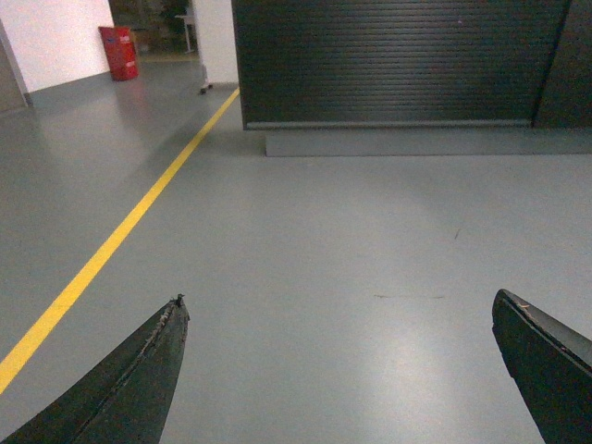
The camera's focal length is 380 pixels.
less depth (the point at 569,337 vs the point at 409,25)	the point at 569,337
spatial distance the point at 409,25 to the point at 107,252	142.7 centimetres
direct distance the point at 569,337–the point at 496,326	2.1 centimetres
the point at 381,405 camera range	70.7 centimetres
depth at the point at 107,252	115.5 centimetres
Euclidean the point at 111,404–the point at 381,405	73.1 centimetres
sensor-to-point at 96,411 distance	6.5 centimetres
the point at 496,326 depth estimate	9.8 centimetres
